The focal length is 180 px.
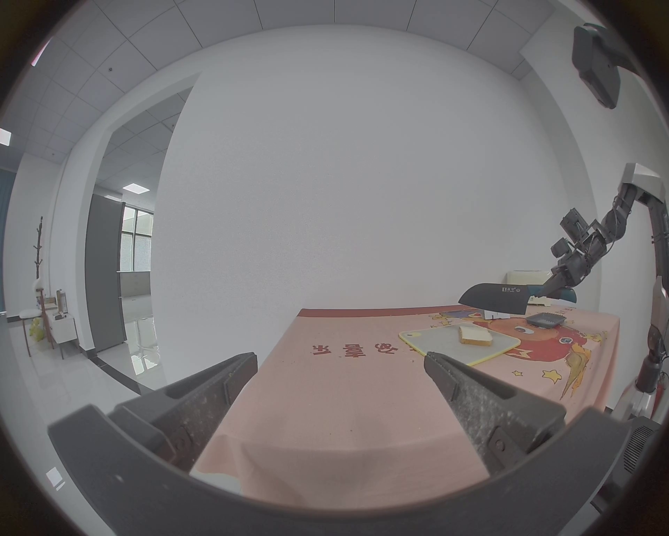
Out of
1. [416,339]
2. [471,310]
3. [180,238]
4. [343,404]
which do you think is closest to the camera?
[343,404]

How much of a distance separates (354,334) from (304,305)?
12.43 inches

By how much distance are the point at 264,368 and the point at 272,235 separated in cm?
53.8

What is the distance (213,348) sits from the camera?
0.692 metres

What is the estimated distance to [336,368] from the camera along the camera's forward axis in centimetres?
28.1

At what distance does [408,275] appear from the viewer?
71.5 cm

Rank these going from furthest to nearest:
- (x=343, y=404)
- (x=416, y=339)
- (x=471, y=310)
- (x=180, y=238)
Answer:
(x=180, y=238)
(x=471, y=310)
(x=416, y=339)
(x=343, y=404)

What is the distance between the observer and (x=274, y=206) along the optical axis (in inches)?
27.28

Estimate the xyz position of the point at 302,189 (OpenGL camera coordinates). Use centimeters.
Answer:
(-12.9, 31.5, -69.7)

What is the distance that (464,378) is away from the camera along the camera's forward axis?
6.1cm

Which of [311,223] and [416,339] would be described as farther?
[311,223]

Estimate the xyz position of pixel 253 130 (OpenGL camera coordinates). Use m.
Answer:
(-0.371, 0.621, -0.665)

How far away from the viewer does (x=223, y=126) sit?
0.657m

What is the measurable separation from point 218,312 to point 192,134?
91.9 cm

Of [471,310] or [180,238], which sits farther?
[180,238]

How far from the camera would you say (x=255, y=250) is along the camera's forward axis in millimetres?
693

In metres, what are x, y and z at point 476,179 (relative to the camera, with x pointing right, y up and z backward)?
(0.708, 0.439, -0.717)

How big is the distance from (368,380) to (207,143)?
43.08 inches

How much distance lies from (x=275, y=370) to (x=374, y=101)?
1115 mm

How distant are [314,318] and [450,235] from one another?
2.194 feet

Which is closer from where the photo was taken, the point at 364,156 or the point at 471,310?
the point at 471,310

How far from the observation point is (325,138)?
2.253ft

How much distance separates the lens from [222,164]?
0.667 m
